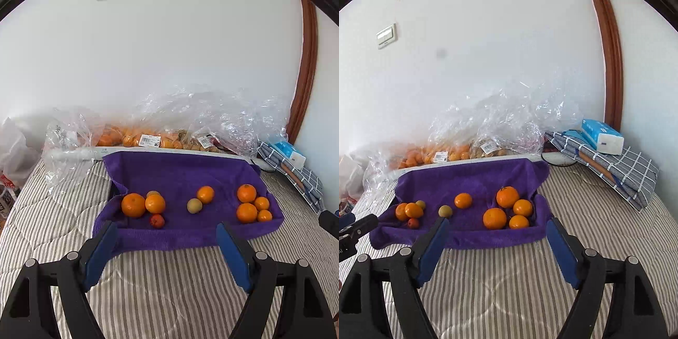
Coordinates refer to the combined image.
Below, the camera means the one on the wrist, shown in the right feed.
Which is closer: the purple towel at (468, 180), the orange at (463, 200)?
orange
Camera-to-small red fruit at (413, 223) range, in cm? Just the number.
26.6
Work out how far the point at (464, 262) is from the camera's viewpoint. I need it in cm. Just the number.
22.1
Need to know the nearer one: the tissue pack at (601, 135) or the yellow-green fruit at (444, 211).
yellow-green fruit
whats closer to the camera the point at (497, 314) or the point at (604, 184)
point at (497, 314)
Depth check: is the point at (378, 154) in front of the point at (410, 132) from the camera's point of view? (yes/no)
yes
